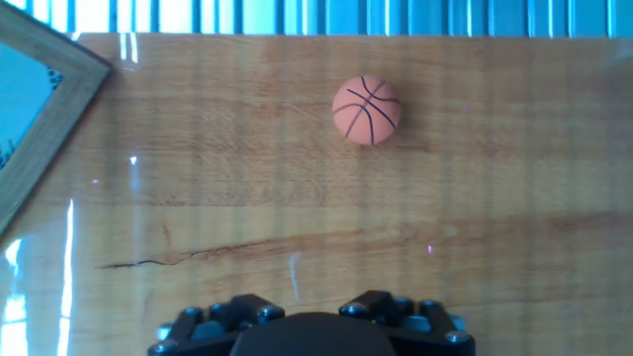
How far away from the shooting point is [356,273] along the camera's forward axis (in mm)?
414

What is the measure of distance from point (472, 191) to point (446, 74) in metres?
0.112

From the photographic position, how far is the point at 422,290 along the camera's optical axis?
41.5 centimetres

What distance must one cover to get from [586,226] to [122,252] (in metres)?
0.431

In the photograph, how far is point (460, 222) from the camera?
0.418 m

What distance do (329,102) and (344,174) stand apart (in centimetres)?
6.9

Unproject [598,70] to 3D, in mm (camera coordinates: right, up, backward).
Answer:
(264, 98, -424)

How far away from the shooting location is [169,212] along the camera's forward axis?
414 millimetres

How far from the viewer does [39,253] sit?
1.349 feet

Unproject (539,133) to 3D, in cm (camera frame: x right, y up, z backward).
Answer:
(20.7, 3.8, -42.2)

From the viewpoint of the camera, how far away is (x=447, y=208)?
0.418 meters

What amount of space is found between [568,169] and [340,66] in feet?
0.768

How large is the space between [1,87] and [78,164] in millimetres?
91

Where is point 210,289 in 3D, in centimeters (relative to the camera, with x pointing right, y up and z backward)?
(-10.1, -10.6, -41.2)

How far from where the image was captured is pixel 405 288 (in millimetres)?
414

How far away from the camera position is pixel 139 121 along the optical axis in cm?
41.5

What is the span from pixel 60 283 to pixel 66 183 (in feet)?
0.300

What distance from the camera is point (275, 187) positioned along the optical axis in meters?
0.416
